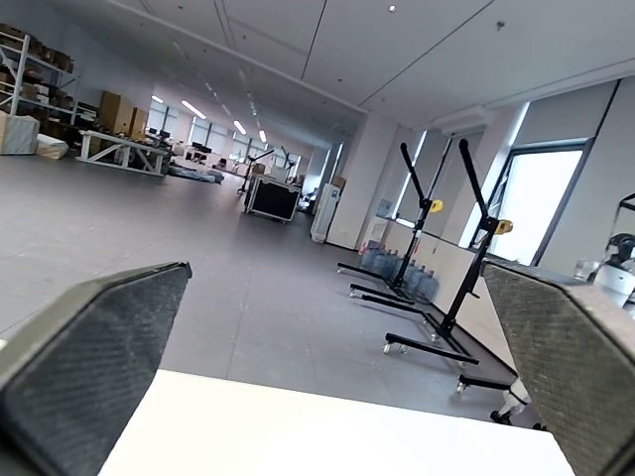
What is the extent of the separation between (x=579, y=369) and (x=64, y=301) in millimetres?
103

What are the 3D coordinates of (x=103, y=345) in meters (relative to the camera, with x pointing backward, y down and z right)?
(-0.061, 0.019, -0.045)

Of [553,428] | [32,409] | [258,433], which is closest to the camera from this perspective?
[32,409]

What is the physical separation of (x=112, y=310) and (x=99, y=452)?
28 millimetres

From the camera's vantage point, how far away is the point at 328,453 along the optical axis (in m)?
0.394

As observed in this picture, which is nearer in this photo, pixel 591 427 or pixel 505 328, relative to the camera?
pixel 591 427

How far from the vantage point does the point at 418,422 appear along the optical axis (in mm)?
512

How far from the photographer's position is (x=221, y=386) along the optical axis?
17.51 inches

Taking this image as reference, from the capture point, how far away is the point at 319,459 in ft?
1.246

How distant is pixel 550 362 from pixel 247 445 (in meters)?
0.391

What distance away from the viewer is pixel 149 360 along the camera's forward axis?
7.6cm

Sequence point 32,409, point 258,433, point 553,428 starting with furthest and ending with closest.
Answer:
point 258,433 > point 553,428 > point 32,409

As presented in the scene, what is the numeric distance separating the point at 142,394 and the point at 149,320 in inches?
0.68

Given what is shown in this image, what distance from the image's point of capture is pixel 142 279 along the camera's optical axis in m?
0.073

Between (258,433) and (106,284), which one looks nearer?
(106,284)

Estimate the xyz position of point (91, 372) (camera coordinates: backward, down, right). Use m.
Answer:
(-0.058, 0.023, -0.046)

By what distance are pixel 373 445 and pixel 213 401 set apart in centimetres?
23.4

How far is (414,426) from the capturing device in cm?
50.0

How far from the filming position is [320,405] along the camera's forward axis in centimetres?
47.5

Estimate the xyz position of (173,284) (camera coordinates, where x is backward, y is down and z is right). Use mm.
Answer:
(-86, 9, -45)

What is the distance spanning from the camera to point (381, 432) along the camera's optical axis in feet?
1.519

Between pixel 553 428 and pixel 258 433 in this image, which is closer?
pixel 553 428
